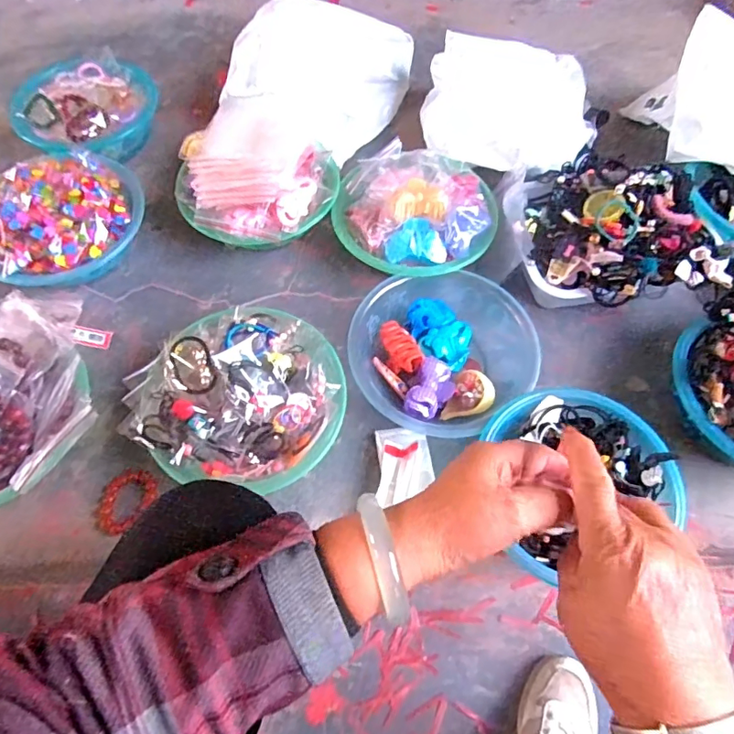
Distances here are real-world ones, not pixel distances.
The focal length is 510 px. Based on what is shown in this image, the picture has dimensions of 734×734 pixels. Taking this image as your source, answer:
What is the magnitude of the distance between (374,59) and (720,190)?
622 millimetres

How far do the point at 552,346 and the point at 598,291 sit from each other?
0.119 meters

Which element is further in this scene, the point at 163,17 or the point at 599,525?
the point at 163,17

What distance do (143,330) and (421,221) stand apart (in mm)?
428

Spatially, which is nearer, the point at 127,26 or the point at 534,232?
the point at 534,232

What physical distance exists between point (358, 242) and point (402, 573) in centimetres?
54.5

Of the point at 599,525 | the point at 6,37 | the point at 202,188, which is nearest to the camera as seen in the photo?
the point at 599,525

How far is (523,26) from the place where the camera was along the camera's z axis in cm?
123.3

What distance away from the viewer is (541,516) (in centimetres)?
28.9

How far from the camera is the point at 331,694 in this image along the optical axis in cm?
70.1

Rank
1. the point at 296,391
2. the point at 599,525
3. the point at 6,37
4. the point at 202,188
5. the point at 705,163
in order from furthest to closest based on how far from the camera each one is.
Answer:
the point at 6,37 → the point at 705,163 → the point at 202,188 → the point at 296,391 → the point at 599,525

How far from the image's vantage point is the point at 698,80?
77.1 centimetres

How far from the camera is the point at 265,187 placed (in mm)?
700

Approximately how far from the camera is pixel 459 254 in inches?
28.36

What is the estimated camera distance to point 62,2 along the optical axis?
1179 millimetres

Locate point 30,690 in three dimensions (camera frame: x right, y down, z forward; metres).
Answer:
(-0.158, 0.152, 0.242)

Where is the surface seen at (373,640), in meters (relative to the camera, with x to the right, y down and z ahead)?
(0.010, 0.388, 0.731)

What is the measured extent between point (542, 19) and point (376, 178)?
81.1 centimetres

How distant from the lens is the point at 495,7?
119.2 centimetres

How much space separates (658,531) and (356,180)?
650mm

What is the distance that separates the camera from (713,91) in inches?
30.37

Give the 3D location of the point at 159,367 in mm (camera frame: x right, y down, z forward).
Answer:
(-248, 1, 616)
